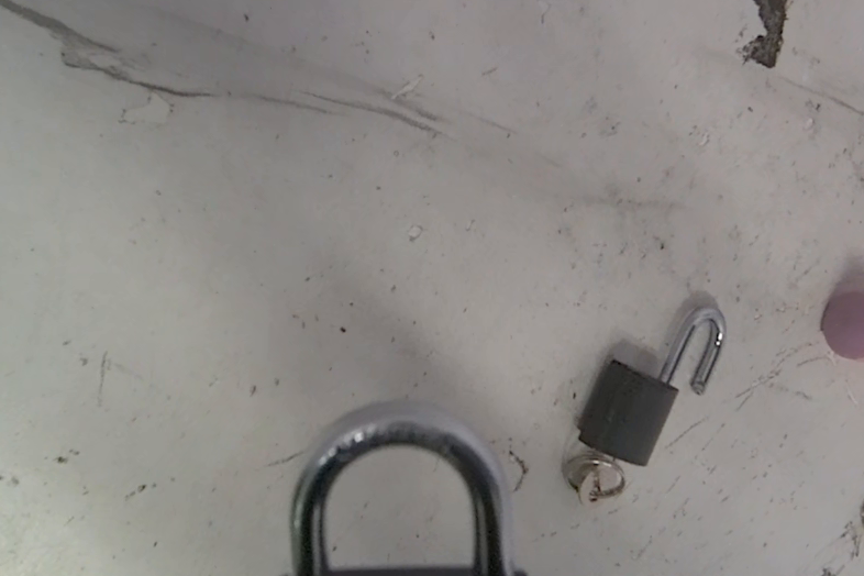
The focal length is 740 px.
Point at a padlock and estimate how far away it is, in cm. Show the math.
Location: (630, 400)
Opposite edges: (571, 484), (712, 305)
Apparent span = √((712 - 571)² + (484 - 305)²) = 228 px
Physical span ≈ 7.8 cm
Distance from the camera = focal length · physical span / apparent span = 740 · 7.8 / 228 = 25.3 cm
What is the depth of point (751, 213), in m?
0.272
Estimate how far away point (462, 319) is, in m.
0.223
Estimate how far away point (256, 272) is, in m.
0.190
